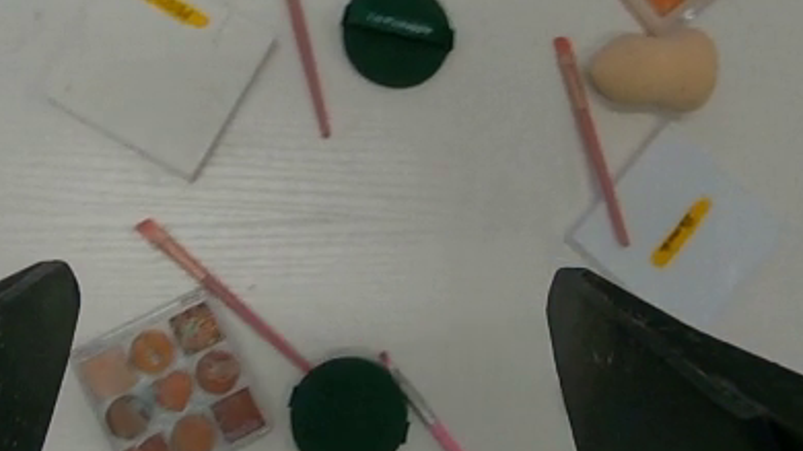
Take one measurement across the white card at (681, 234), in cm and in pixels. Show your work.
Physical size ≈ 7.5 cm
Opposite edges: (619, 181), (738, 283)
Apparent size = sqrt((738 - 619)^2 + (283 - 181)^2) = 157 px
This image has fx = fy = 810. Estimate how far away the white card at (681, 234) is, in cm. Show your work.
Depth = focal length * physical size / apparent size = 810 * 7.5 / 157 = 38.7 cm
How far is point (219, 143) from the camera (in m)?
0.37
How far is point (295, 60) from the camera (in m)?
0.38
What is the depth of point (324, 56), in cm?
37.6
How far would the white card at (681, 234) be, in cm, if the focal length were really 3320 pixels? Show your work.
Depth = focal length * physical size / apparent size = 3320 * 7.5 / 157 = 158.6 cm
